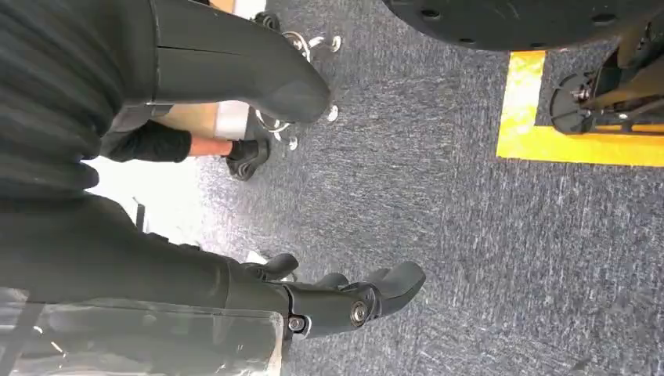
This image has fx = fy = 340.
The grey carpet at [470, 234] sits seventy-two centimetres from the camera.
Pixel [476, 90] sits seventy-three centimetres from the camera.
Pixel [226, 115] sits one hundred fifty-three centimetres from the camera.
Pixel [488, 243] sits sixty-nine centimetres from the camera.
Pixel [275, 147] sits one hundred thirty-four centimetres from the camera.
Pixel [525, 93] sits sixty-six centimetres from the camera.
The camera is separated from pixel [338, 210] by one hundred three centimetres.
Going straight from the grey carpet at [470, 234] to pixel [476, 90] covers thirty-one centimetres.
